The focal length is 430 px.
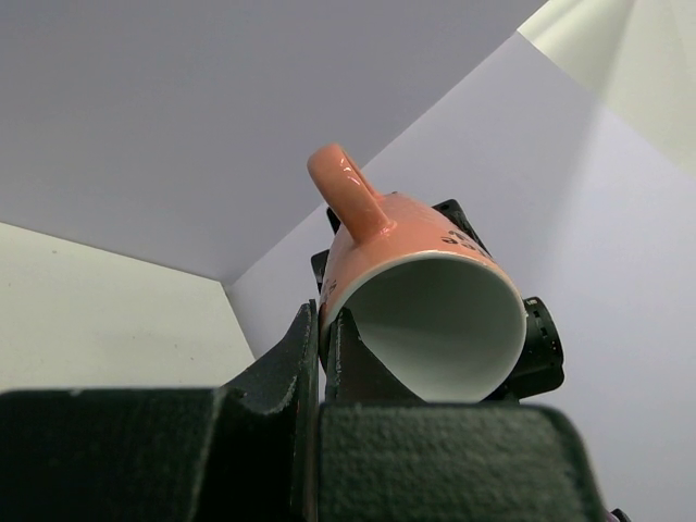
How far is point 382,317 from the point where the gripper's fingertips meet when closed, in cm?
3.4

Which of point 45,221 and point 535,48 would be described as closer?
point 45,221

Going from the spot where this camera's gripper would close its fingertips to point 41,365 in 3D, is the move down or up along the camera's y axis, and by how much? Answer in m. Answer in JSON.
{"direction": "down", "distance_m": 0.116}

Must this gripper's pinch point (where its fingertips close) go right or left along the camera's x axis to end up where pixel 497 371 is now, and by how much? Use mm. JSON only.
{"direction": "right", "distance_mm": 60}

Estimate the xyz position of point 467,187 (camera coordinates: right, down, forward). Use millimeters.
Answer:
(248, -157, 874)

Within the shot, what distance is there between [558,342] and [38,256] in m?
0.733

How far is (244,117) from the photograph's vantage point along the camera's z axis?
2.372ft

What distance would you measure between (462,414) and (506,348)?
0.414 ft

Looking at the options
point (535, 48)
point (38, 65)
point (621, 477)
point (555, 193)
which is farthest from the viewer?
point (535, 48)

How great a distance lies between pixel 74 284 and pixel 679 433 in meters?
0.965

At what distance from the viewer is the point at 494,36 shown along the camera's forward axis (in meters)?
0.869

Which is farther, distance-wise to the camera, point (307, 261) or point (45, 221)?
point (307, 261)

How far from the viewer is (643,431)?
2.133ft

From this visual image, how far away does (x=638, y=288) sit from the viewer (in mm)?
699

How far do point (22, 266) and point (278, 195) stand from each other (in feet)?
1.550

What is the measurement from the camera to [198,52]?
601 millimetres

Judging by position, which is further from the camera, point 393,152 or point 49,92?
point 393,152

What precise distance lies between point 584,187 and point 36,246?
943 millimetres

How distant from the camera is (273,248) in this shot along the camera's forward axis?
3.470ft

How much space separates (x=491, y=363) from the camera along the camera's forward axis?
0.153 m

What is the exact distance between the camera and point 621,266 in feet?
2.355

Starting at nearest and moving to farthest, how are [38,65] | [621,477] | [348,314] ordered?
[348,314] → [38,65] → [621,477]

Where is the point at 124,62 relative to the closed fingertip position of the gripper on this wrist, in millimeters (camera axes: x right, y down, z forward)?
(-291, -287, 414)

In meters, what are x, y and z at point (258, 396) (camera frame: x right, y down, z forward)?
(-0.015, 0.023, 0.073)

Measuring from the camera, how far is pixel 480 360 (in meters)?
0.157

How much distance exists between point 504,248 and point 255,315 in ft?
1.941

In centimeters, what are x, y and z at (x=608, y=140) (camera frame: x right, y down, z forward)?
(48.2, -22.6, 77.5)
